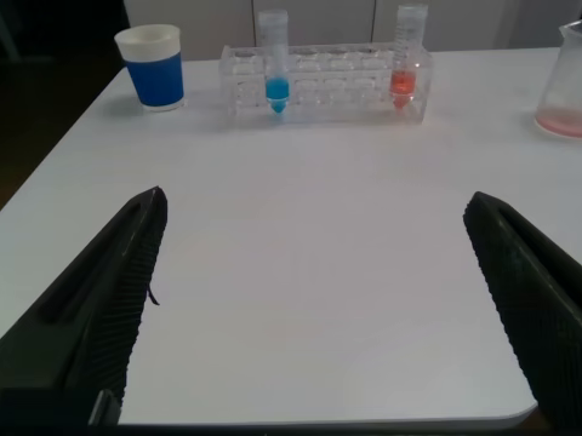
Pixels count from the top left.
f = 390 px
<question>how far away is the spot at (10, 208) from the camera in this shot</question>
<answer>0.363 m</answer>
<question>please estimate depth for the spot at (181, 193)</question>
<answer>0.377 m</answer>
<question>Depth-wise, the spot at (24, 124) or the spot at (263, 175): which comes first?</question>
<answer>the spot at (263, 175)</answer>
<question>Depth of the spot at (23, 237) from the viewer?</question>
<answer>0.333 m</answer>
<question>How far is the spot at (421, 165) from me, looking through this camera?</question>
<answer>0.404 m</answer>
<question>Tell me how far into the scene the spot at (83, 90) sits, measured from the camera.</question>
<answer>2.486 m</answer>
<question>Work out how far the spot at (23, 237) is from the spot at (83, 90).</question>
<answer>2.568 m</answer>
